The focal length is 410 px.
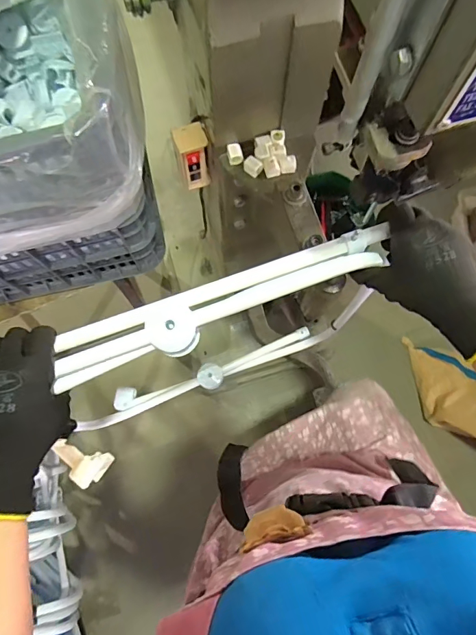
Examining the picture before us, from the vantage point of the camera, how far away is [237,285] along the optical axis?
407mm

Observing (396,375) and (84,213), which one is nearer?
(84,213)

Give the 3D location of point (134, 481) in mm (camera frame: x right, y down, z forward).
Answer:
(-337, 534, 1349)

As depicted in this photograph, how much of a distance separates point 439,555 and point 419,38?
0.761 feet

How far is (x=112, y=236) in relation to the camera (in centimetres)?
67.1

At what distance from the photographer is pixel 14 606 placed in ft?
1.029

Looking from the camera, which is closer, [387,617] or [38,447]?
[387,617]

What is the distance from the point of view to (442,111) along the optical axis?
0.181 metres

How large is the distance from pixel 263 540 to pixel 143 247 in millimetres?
556

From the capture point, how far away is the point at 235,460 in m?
0.530

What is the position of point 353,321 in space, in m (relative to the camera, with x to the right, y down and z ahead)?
(0.419, 0.014, 1.498)

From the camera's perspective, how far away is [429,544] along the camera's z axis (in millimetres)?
207

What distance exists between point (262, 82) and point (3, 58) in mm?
379

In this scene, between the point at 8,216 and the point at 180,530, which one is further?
the point at 180,530

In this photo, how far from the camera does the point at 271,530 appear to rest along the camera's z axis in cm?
27.5

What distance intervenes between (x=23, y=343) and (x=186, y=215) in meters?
1.350

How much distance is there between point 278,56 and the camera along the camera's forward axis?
494 mm

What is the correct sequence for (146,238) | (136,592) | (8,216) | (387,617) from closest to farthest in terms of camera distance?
(387,617)
(8,216)
(146,238)
(136,592)

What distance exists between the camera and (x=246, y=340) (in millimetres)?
1369

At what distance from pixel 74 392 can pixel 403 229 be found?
128.4cm

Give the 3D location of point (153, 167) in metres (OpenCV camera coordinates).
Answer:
(-0.315, -0.557, 1.536)

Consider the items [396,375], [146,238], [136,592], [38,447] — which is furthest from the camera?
[396,375]

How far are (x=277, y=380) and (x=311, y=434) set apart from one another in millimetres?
665
